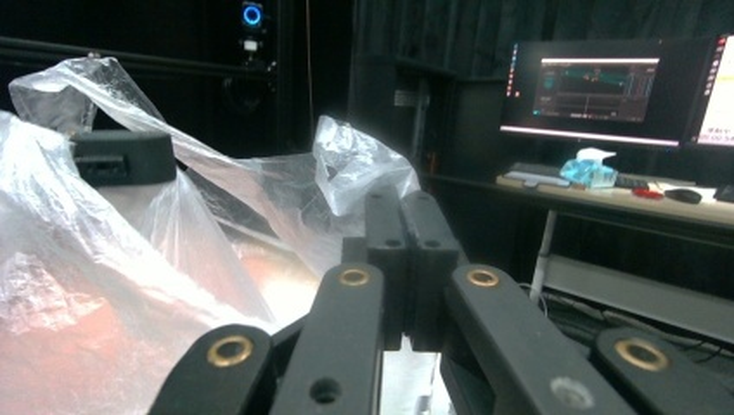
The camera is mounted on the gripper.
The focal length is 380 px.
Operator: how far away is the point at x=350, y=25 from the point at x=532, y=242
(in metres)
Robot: Around 1.150 m, point to point.
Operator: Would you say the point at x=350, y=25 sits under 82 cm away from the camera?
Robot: nope
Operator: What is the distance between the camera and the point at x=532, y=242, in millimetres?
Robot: The depth is 1530 mm.
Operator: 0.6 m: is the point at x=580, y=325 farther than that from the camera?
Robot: yep
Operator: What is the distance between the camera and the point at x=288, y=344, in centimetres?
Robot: Its depth is about 6.6 cm.
